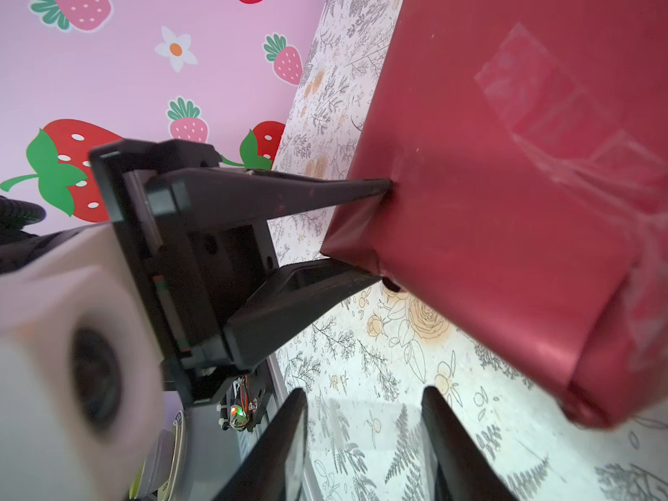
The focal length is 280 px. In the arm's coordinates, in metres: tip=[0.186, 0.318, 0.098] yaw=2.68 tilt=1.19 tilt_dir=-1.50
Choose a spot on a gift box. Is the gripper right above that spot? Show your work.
Gift box: at (565, 132)
Going straight down, the gripper lands at: (362, 404)
Error right in the picture ≈ 0.076 m
Error up in the picture ≈ 0.056 m
Picture right, in the arm's axes = (cos(yaw), sin(yaw)) = (cos(2.68), sin(2.68)) = (-0.895, 0.445)
Picture up, in the arm's axes = (-sin(yaw), cos(yaw)) = (-0.445, -0.895)
Move = error right × picture right + error up × picture up = 0.076 × (-0.895, 0.445) + 0.056 × (-0.445, -0.895) = (-0.093, -0.016) m
Goal = tip + move = (0.186, 0.318) + (-0.093, -0.016) = (0.093, 0.302) m
Length of the move = √((-0.093)² + (-0.016)²) = 0.094 m
Lined up (within 0.02 m)? 0.094 ≥ 0.02, so no
